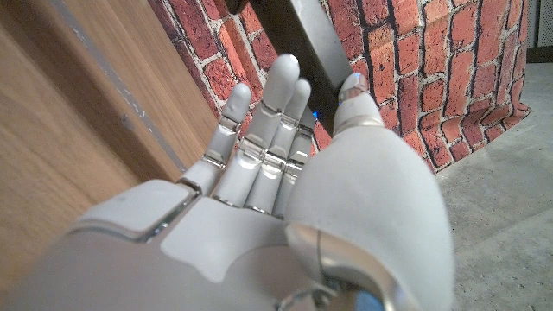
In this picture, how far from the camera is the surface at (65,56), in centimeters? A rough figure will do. 17 cm
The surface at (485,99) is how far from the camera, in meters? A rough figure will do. 0.57 m
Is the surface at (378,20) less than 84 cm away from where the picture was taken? Yes
